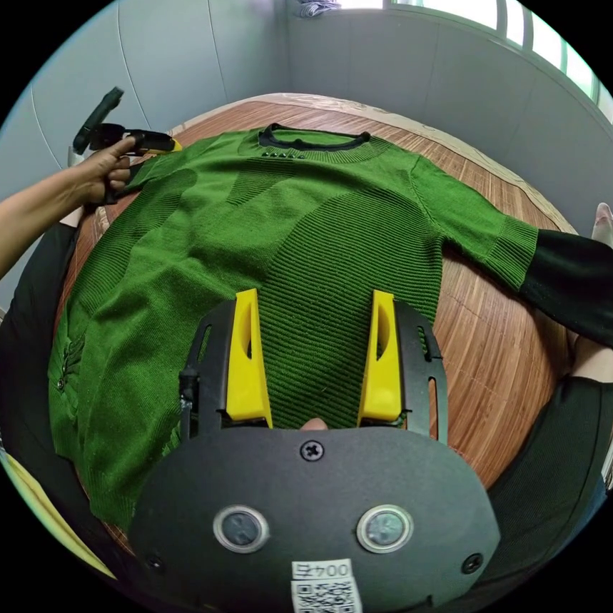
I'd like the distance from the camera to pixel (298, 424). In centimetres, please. 14.5
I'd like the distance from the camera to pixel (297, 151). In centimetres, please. 31.7
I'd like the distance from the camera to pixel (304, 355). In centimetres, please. 17.0
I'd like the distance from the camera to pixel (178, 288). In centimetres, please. 19.5
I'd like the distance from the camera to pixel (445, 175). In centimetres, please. 28.0
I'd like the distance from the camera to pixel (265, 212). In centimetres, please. 24.5
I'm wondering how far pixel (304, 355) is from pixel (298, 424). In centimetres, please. 5.8
